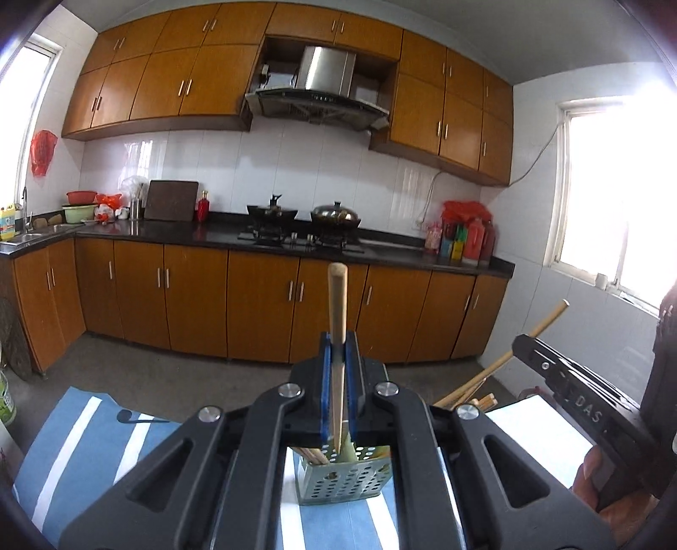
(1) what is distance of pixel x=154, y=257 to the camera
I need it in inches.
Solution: approximately 45.6in
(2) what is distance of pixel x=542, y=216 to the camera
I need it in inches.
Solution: approximately 54.3in
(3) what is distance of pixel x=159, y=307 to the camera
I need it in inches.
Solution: approximately 48.9in
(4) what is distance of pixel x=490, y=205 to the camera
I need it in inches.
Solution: approximately 75.9in
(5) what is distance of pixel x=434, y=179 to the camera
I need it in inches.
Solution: approximately 76.3in
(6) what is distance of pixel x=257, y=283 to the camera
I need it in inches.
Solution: approximately 52.2in
